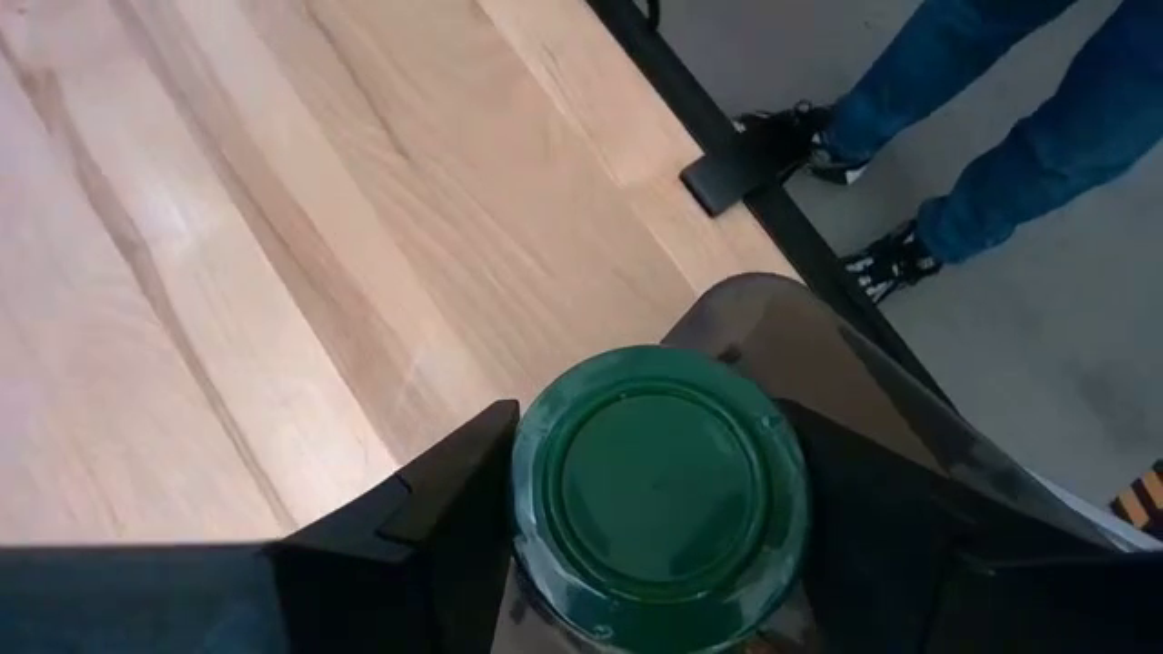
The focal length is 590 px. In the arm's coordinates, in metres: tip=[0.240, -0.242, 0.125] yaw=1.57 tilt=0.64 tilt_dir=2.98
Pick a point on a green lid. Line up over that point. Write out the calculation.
Green lid: at (660, 484)
Going straight down, the gripper lands at: (640, 435)
Error right in the picture ~ -0.002 m
Error up in the picture ~ -0.010 m
Picture right, in the arm's axes = (cos(yaw), sin(yaw)) = (cos(1.57), sin(1.57)) = (0.001, 1.000)
Picture up, in the arm's axes = (-sin(yaw), cos(yaw)) = (-1.000, 0.001)
Move = error right * picture right + error up * picture up = -0.002 * (0.001, 1.000) + (-0.010) * (-1.000, 0.001) = (0.010, -0.002) m
Goal = tip + move = (0.240, -0.242) + (0.010, -0.002) = (0.250, -0.244) m
Length of the move = sqrt(0.010**2 + (-0.002)**2) = 0.010 m
Already lined up (within 0.02 m)? 0.010 < 0.02, so yes
